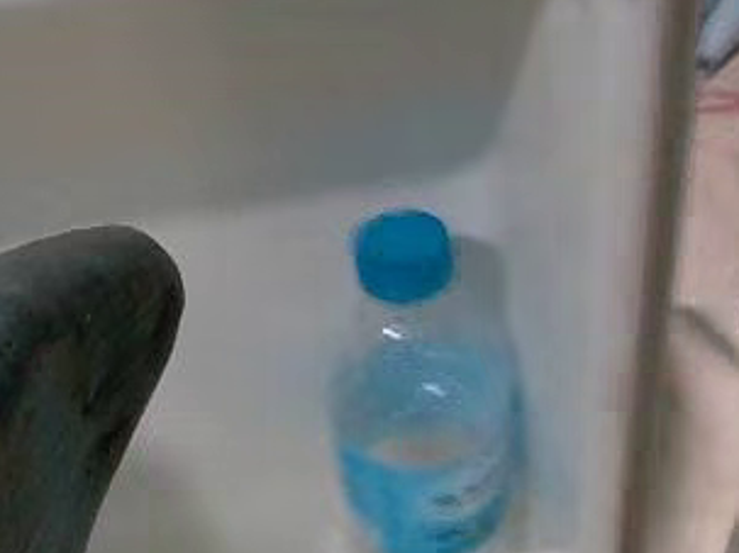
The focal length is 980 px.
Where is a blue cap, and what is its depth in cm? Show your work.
Pixel: (401, 247)
Edges: (354, 257), (452, 257)
Size in pixels = 452 - 354 = 98 px
Real size ≈ 2.9 cm
Depth = focal length · real size / size in pixels = 980 · 2.9 / 98 = 29.0 cm
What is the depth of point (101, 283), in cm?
8.5
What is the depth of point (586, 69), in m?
0.22
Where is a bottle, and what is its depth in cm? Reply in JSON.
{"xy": [423, 400], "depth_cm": 31.5}
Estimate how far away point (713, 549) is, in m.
0.83
